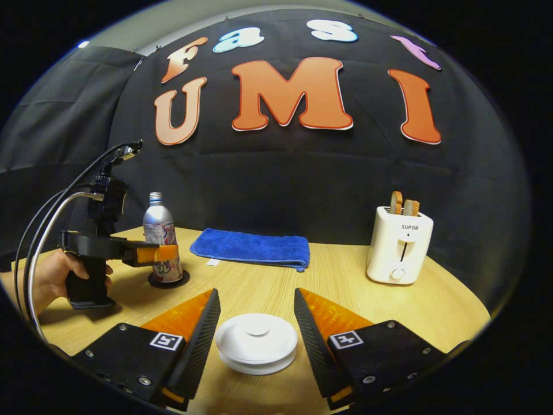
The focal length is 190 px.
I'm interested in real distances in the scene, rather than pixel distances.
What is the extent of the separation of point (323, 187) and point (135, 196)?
0.85 metres

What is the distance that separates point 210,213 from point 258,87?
0.51 meters

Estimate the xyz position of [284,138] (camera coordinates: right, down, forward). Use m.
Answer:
(0.028, -0.225, 0.493)

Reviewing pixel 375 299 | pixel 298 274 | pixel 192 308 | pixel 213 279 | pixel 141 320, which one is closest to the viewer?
pixel 192 308

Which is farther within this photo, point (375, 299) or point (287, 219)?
point (287, 219)

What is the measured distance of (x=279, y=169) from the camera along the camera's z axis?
52.1cm

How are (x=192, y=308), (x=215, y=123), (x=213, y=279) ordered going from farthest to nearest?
(x=215, y=123) → (x=213, y=279) → (x=192, y=308)

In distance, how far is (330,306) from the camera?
109 mm

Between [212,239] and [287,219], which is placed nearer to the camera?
[212,239]

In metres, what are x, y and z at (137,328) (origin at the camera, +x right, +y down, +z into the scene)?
(-0.071, 0.073, 0.055)

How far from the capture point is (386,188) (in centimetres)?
45.5

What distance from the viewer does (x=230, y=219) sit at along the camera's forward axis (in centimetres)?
60.3

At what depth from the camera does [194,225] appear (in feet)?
2.12

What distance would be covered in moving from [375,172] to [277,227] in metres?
0.35

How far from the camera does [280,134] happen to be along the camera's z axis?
0.49 meters

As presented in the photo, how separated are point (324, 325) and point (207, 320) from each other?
0.244 feet

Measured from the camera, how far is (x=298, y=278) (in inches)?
13.84

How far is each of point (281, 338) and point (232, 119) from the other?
0.61 meters

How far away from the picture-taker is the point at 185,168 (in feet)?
1.95

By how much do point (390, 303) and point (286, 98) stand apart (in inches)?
24.16

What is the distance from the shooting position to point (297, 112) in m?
0.46

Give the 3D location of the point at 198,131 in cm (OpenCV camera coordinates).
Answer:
(-26.4, -30.5, 54.9)

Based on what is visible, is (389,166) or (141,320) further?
(389,166)
